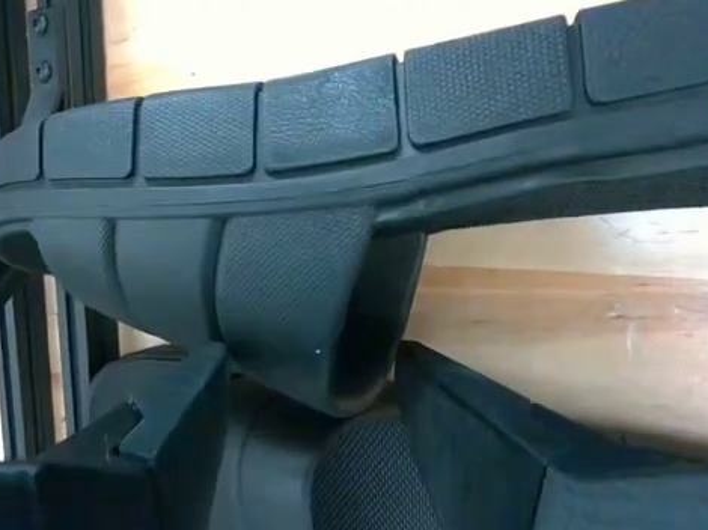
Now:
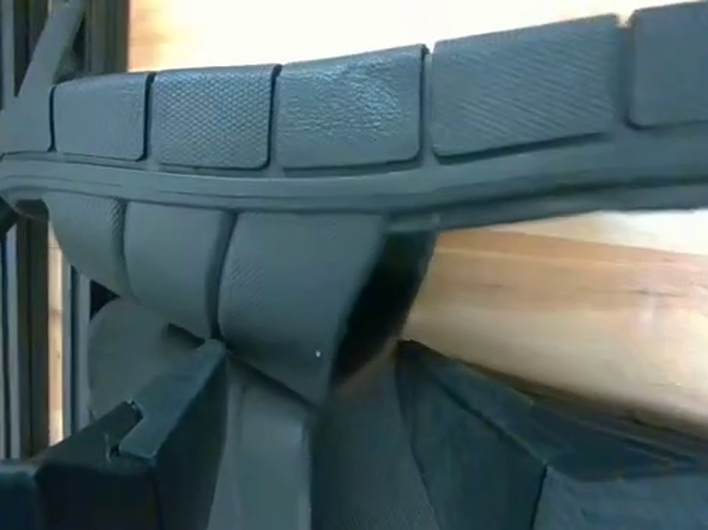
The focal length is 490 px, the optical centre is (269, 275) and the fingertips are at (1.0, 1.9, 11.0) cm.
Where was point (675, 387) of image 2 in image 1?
[667, 408]
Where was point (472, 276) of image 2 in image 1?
[457, 314]
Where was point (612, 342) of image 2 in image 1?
[599, 368]
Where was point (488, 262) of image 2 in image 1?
[472, 299]
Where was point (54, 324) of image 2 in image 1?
[56, 389]
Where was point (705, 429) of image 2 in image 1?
[700, 447]
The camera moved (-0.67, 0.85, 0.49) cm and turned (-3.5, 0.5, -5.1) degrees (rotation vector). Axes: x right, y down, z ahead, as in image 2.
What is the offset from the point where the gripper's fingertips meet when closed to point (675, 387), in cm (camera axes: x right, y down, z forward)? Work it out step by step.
In image 1: (667, 408)
Lens distortion: small
Corrected for the turn = (667, 408) rotated by (3.5, -0.5, 5.1) degrees = (642, 409)
Parallax in x = 642 − 675 = -33 px
Pixels from centre = 642 − 269 = 373 px
Depth = (focal length × move right − pixels from centre × move ahead) ÷ parallax = (490 × (-0.67) − 373 × 0.49) ÷ (-33) = (-328.3 − 182.77) ÷ (-33) = -511.07 ÷ (-33) = 15.5 cm
Right of the camera ≈ 13.0 cm
Down from the camera ≈ 3.6 cm
From the fingertips = (right, down, depth) − fingertips = (13.0, 3.6, 15.5) − (1.0, 1.9, 11.0) = (12.0, 1.7, 4.5) cm
Would closing now pinch that exact spot? no
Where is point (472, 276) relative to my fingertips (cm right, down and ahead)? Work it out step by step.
In image 1: (457, 314)
Lens distortion: small
Corrected for the turn = (457, 314) rotated by (3.5, -0.5, 5.1) degrees = (449, 300)
Parallax in y = 300 − 276 = 24 px
Pixels from centre = 300 − 275 = 25 px
Depth = (focal length × move down − pixels from centre × move ahead) ÷ parallax = (490 × 0.85 − 25 × 0.49) ÷ 24 = (416.5 − 12.25) ÷ 24 = 404.25 ÷ 24 = 16.8 cm
Right of the camera = (x − centre x) × depth ÷ focal length = (472 − 269) × 16.8 ÷ 490 = 7.0 cm
Down from the camera = (y − centre y) × depth ÷ focal length = (276 − 275) × 16.8 ÷ 490 = 0.0 cm
From the fingertips = (right, down, depth) − fingertips = (7.0, 0.0, 16.8) − (1.0, 1.9, 11.0) = (6.0, -1.9, 5.8) cm
Would closing now pinch that exact spot? no
